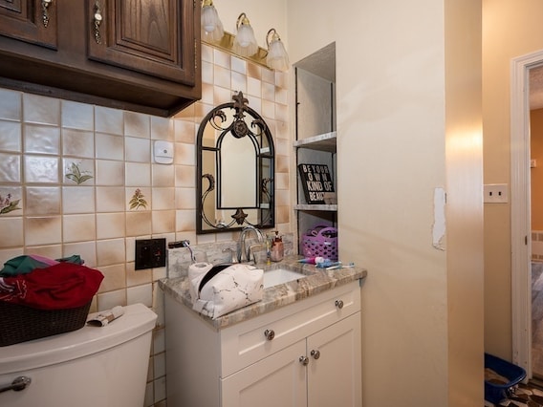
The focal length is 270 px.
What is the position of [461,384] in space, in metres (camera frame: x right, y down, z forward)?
(0.78, 0.74, 1.13)

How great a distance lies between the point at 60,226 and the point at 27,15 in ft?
2.06

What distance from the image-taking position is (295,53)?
5.18 feet

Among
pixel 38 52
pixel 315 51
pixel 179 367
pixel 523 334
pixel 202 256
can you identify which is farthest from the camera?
pixel 523 334

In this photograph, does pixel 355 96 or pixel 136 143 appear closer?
pixel 136 143

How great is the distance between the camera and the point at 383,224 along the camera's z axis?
3.95ft

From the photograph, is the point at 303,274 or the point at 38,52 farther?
the point at 303,274

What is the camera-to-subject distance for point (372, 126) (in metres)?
1.23

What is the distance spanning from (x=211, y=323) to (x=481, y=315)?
1.35 meters

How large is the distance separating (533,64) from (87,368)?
9.12ft

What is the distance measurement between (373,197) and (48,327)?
1268 mm

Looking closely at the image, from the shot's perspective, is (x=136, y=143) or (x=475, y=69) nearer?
(x=136, y=143)

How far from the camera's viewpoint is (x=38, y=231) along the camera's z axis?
2.84 ft

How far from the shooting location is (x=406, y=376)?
1147mm

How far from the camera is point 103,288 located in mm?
987

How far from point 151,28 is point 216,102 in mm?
485

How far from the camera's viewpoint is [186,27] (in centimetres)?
91

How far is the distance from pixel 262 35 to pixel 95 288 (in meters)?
1.50

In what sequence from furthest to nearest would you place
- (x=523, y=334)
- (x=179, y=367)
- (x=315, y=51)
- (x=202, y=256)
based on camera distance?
(x=523, y=334) > (x=315, y=51) > (x=202, y=256) > (x=179, y=367)

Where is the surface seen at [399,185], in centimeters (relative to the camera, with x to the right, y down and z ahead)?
(53, -7, 115)

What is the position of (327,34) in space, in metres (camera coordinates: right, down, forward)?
(0.29, -0.88, 1.41)

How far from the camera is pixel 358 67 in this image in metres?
1.28

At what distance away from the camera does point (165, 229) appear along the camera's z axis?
1.14m
